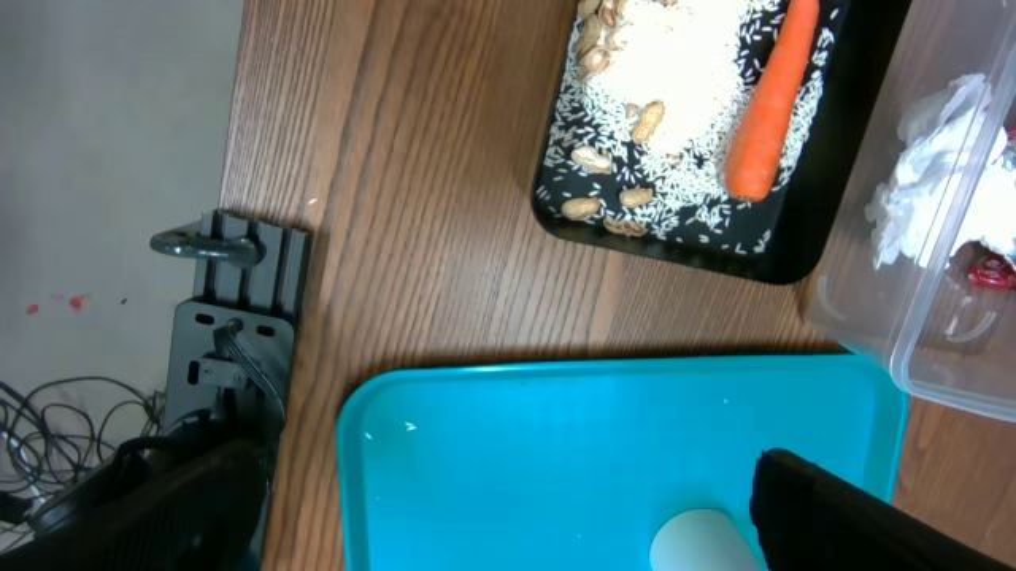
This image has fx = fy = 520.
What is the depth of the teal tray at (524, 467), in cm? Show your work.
Physical size ≈ 41.6 cm
Opposite edges: (339, 474), (898, 457)
Size in pixels = √((898 − 339)² + (474 − 457)²) = 559 px
Distance = focal length × physical size / size in pixels = 520 × 41.6 / 559 = 38.7 cm
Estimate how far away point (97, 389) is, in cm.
114.1
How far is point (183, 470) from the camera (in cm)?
7.7
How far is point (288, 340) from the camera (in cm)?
31.2
